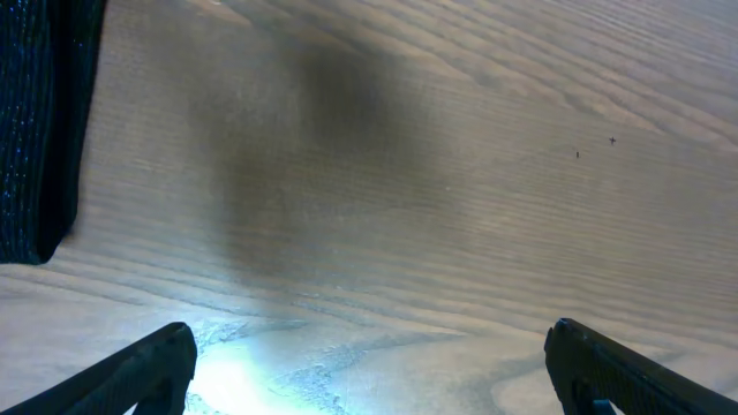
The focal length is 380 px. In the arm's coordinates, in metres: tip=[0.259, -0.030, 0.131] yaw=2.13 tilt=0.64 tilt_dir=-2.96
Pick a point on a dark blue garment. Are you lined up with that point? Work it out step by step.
Dark blue garment: at (50, 28)
Going straight down, the gripper lands at: (308, 292)
Error right in the image ~ -0.139 m
Error up in the image ~ 0.136 m
Image right, in the arm's axes = (cos(yaw), sin(yaw)) = (cos(2.13), sin(2.13)) = (-0.531, 0.848)
Image up, in the arm's axes = (-sin(yaw), cos(yaw)) = (-0.848, -0.531)
Move = error right * image right + error up * image up = -0.139 * (-0.531, 0.848) + 0.136 * (-0.848, -0.531) = (-0.042, -0.190) m
New position = tip + move = (0.259, -0.030) + (-0.042, -0.190) = (0.217, -0.220) m
Distance to move = sqrt((-0.042)**2 + (-0.190)**2) = 0.195 m
Lined up (within 0.02 m)? 0.195 >= 0.02, so no
